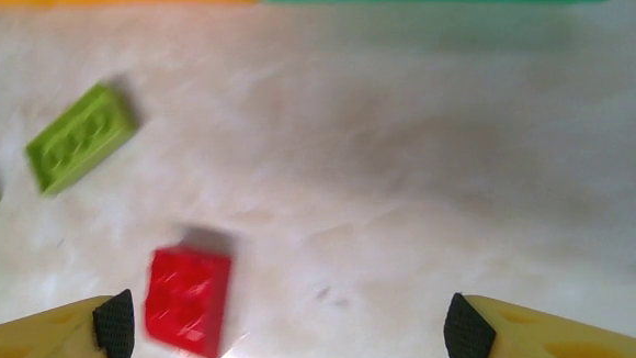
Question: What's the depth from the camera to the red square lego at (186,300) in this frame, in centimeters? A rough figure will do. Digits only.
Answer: 18

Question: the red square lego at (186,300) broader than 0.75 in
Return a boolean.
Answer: true

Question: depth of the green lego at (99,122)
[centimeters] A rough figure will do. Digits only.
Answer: 23

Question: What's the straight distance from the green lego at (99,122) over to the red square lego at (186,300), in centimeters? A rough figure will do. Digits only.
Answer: 11

